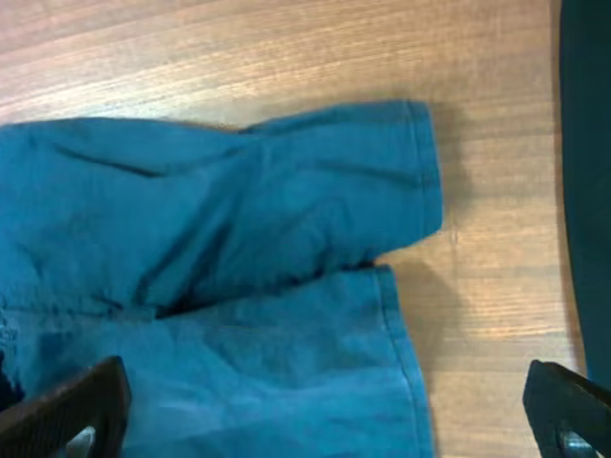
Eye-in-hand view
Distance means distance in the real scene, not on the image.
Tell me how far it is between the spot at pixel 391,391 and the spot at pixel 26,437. 11.1 inches
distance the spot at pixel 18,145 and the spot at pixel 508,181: 16.7 inches
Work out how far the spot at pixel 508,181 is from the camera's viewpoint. 11.1 inches
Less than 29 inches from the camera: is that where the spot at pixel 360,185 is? Yes
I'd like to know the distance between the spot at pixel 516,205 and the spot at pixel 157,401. 13.0 inches
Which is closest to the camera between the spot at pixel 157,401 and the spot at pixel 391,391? The spot at pixel 391,391
